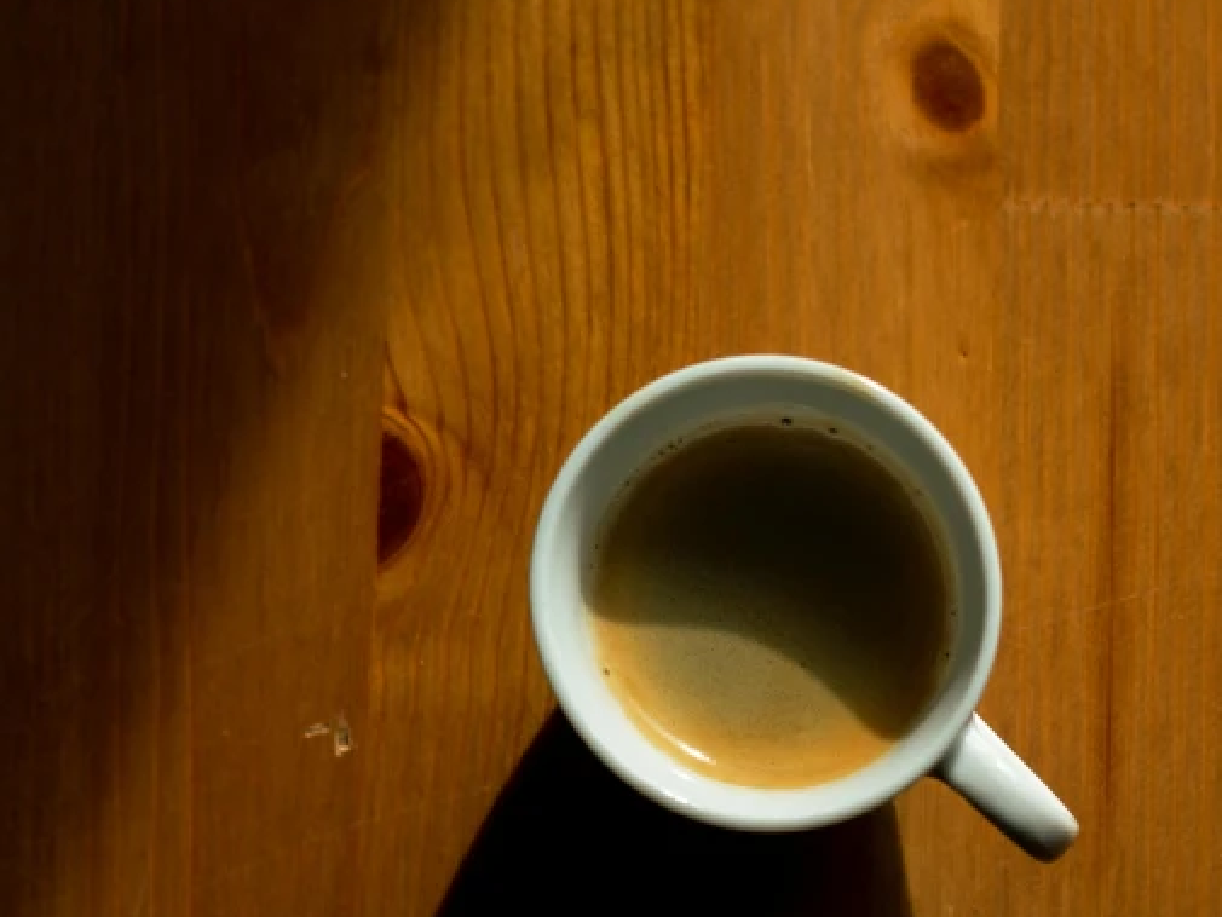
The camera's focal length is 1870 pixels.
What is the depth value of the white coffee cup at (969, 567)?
32.2 cm

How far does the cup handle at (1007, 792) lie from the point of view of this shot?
31.3 cm

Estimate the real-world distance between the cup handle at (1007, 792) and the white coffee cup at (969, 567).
3.9 cm

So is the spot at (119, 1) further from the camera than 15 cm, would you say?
yes

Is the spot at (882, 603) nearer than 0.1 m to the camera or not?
no

